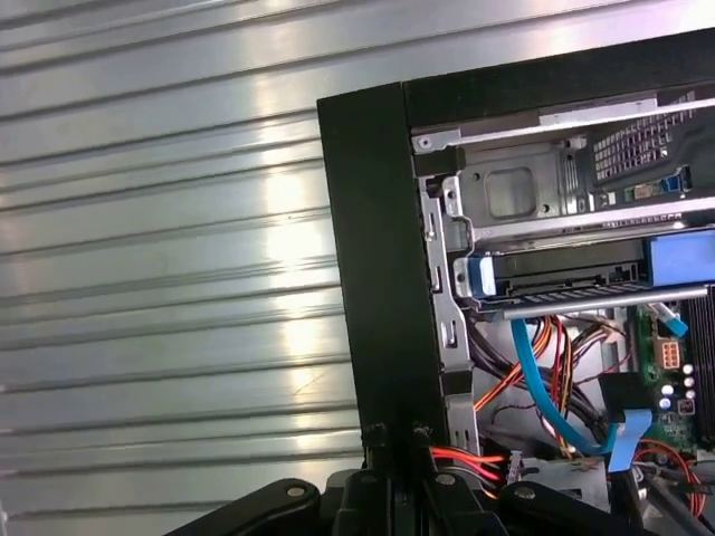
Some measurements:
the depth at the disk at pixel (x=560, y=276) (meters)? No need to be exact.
0.19 meters.

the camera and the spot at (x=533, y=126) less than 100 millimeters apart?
No.

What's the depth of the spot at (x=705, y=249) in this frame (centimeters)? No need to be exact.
18 centimeters.

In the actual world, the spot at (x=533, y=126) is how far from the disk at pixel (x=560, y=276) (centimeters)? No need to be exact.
7 centimeters.

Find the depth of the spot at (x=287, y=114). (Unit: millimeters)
360 millimeters.

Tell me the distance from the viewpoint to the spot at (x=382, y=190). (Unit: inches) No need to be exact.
7 inches.

